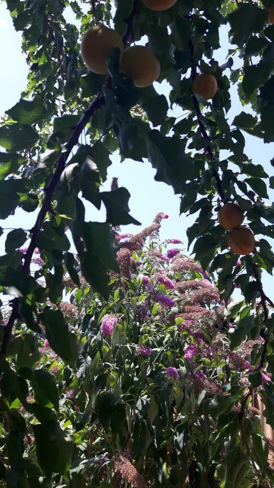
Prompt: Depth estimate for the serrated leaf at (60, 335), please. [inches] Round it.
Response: approx. 22 inches

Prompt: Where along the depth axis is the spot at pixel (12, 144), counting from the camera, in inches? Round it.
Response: approx. 24 inches

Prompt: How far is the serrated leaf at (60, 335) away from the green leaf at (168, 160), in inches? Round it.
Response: approx. 8 inches

